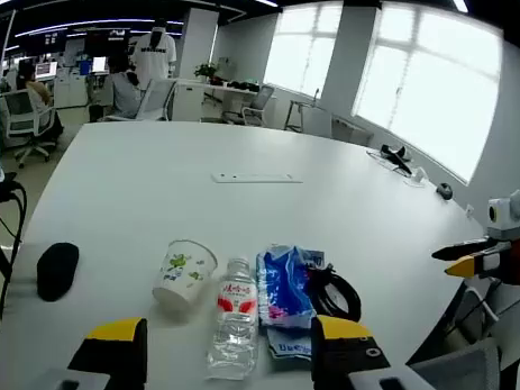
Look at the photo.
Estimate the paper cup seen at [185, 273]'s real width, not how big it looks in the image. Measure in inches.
2.4 in
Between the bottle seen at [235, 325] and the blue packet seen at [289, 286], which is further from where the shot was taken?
the blue packet
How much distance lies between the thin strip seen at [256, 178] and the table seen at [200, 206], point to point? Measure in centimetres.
23.9 cm
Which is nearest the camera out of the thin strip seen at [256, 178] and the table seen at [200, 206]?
the table
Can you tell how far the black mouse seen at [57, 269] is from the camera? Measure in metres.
0.269 m
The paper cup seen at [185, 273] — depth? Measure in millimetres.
281 mm
